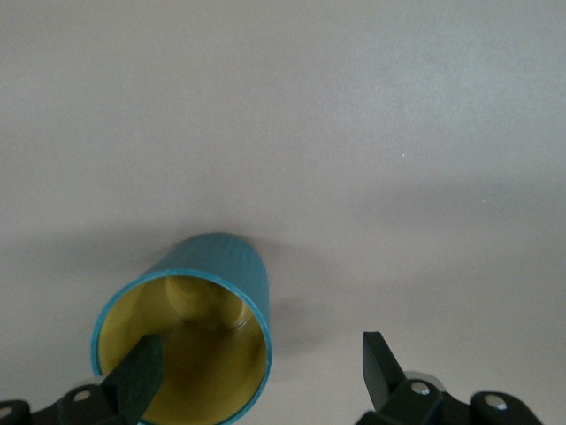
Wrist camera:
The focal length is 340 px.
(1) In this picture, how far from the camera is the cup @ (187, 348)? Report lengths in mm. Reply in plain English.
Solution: About 214 millimeters.
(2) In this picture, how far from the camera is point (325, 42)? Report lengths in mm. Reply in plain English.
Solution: About 226 millimeters.
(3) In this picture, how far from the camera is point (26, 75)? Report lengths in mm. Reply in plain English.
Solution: About 222 millimeters.
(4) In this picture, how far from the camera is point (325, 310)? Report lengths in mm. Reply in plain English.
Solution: About 250 millimeters.
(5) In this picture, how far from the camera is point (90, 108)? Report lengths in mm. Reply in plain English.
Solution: About 226 millimeters.
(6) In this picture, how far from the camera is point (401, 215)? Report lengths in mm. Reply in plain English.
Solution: About 243 millimeters.
